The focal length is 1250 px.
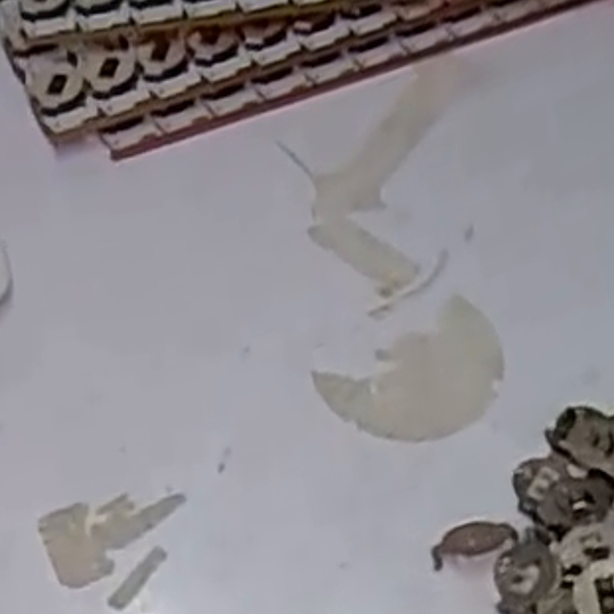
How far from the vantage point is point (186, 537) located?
0.33 m

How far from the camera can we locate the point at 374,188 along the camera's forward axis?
396mm

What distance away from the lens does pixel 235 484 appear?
33.7 cm

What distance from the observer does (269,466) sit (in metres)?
0.34

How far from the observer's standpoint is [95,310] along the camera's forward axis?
1.210 ft

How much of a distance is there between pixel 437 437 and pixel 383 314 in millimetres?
43

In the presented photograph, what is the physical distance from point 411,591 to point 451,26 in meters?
0.20

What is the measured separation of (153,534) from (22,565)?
0.04 metres

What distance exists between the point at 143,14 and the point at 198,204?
0.240 feet

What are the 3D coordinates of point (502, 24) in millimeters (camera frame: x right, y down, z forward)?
(66, -95, 434)

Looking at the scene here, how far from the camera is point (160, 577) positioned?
1.046ft

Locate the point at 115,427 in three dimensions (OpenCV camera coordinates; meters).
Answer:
(-0.053, 0.033, 0.344)

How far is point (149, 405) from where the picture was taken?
34.8 cm

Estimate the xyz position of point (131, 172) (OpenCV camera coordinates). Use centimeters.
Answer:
(-5.6, -4.3, 40.3)

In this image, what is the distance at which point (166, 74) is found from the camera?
410mm

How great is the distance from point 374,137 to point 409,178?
0.02 m

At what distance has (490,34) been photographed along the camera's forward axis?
43.3 centimetres
